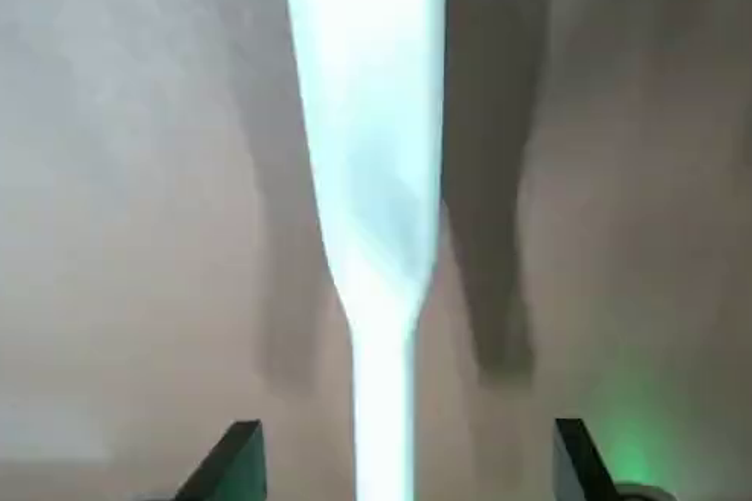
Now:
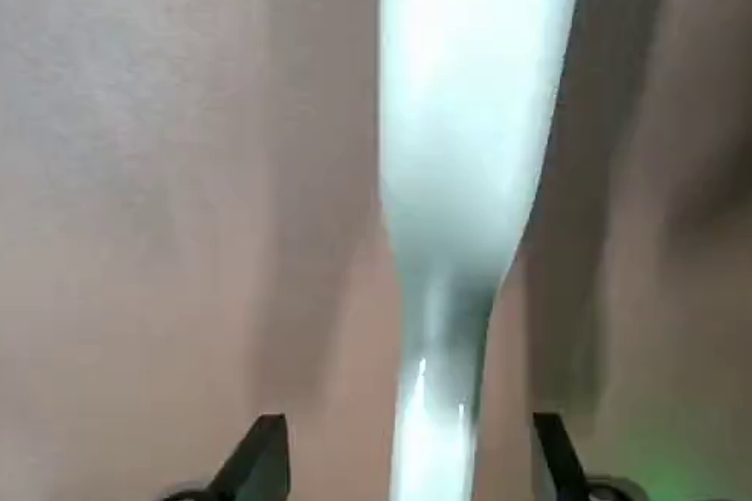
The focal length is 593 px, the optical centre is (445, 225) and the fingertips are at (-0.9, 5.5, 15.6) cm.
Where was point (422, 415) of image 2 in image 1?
[369, 418]
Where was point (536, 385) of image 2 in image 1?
[481, 358]
